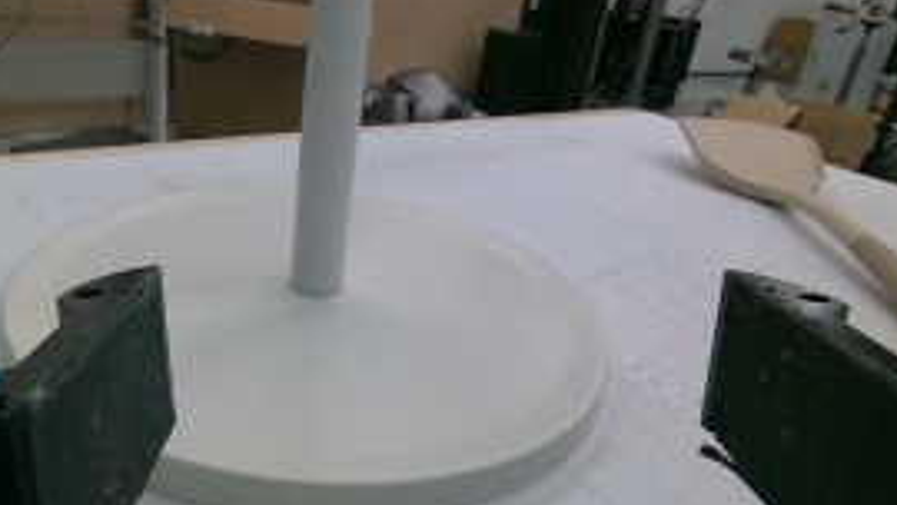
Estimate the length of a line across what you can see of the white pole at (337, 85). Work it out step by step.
Real span ≈ 1.7 cm
Opposite edges: (307, 83), (360, 87)
Span in the image = √((360 - 307)² + (87 - 83)²) = 53 px
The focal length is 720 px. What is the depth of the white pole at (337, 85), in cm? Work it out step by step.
Depth = focal length · real span / span in the image = 720 · 1.7 / 53 = 23.1 cm
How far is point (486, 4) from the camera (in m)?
3.38
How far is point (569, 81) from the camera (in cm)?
150.4
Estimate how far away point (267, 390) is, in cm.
20.5
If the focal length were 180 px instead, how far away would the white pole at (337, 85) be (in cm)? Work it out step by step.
Depth = focal length · real span / span in the image = 180 · 1.7 / 53 = 5.8 cm
